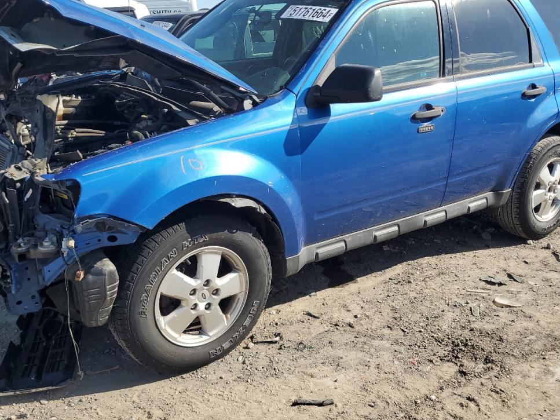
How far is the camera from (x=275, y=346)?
3.43 m

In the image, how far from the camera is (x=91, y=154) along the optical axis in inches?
122

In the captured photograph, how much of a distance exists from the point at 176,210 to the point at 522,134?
9.04ft

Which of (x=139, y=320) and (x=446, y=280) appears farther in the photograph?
(x=446, y=280)

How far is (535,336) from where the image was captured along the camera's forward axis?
3.51 meters

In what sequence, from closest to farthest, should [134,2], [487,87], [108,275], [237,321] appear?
1. [108,275]
2. [237,321]
3. [487,87]
4. [134,2]

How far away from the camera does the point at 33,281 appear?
275 centimetres

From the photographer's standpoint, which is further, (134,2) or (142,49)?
(134,2)

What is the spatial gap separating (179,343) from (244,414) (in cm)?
51

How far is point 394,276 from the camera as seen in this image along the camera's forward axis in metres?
4.29

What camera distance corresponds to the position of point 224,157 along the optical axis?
9.66 ft

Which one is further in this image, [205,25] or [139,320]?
[205,25]

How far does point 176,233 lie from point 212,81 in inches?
33.8

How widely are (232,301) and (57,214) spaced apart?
1061mm

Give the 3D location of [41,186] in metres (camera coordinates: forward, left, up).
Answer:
(2.77, 1.16, 0.11)

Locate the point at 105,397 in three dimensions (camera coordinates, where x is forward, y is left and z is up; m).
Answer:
(2.99, 0.90, -0.97)

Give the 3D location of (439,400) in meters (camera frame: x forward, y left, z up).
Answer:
(2.95, -0.81, -0.96)

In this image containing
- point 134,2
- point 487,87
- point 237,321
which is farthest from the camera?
point 134,2

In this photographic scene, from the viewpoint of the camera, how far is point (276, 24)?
3.79 meters

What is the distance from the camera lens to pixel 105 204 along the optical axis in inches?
105

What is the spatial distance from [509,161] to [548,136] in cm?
54

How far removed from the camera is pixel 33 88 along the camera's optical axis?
149 inches

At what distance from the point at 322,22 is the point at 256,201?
122 cm
